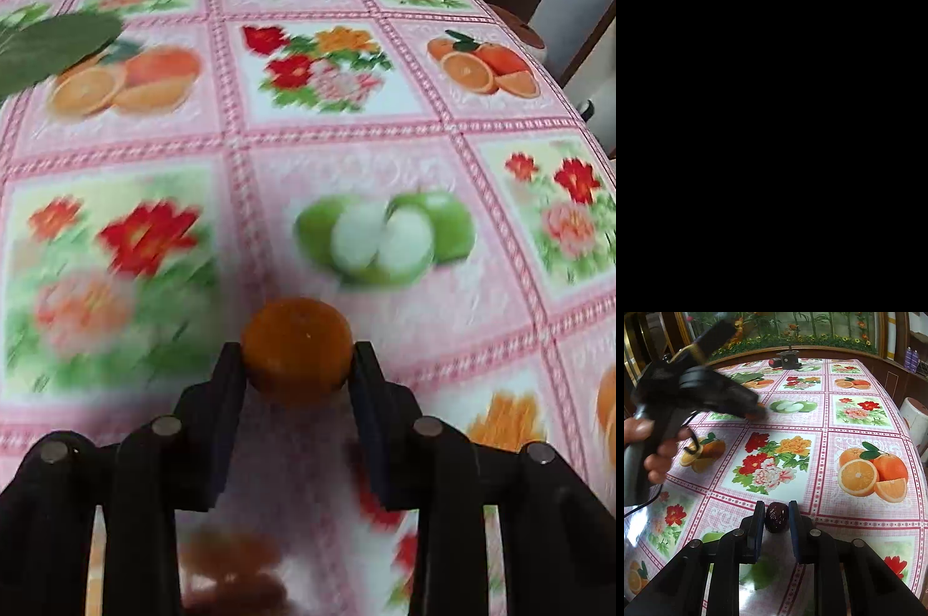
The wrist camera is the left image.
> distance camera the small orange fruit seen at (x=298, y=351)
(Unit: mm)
The range from the camera to the small orange fruit seen at (x=298, y=351) is 105 millimeters.
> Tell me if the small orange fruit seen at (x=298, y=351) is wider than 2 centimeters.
Yep
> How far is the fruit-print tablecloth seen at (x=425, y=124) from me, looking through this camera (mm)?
Seen from the camera, the fruit-print tablecloth seen at (x=425, y=124) lies at a depth of 198 millimeters.
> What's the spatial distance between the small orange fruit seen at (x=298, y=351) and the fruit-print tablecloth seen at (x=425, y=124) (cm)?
The distance of the small orange fruit seen at (x=298, y=351) from the fruit-print tablecloth seen at (x=425, y=124) is about 15.4 centimeters.
